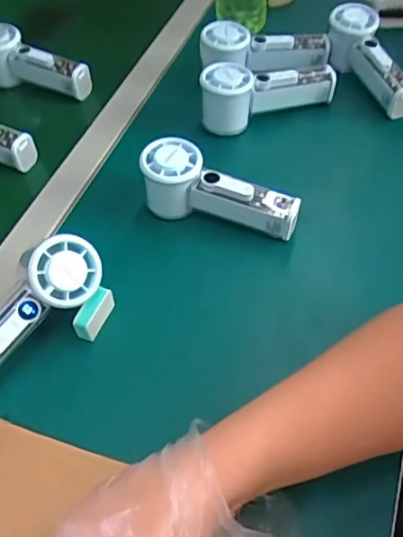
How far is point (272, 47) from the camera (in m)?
0.629
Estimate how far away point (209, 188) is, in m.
0.493
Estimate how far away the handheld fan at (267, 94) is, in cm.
61.2
